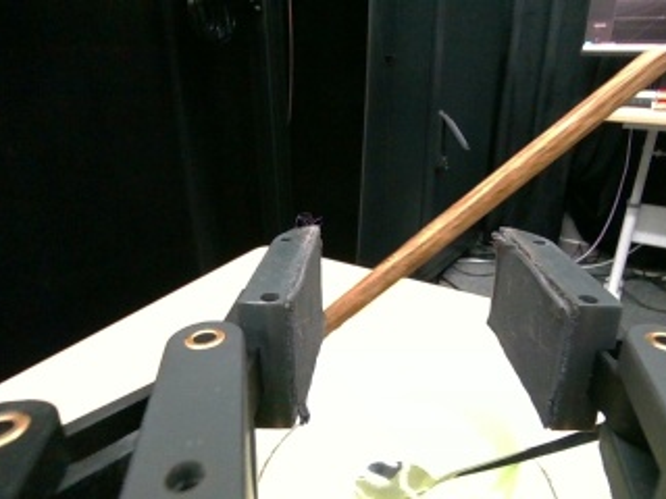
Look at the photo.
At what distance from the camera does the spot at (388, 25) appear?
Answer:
1.395 meters, roughly.
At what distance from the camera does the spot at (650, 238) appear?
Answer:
1.526 meters, roughly.
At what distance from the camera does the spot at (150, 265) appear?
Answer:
1.254 meters, roughly.
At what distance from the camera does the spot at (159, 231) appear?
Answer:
1.250 meters, roughly.
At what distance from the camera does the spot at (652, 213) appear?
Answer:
1.528 meters, roughly.
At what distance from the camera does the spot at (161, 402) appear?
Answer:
0.057 meters, roughly.
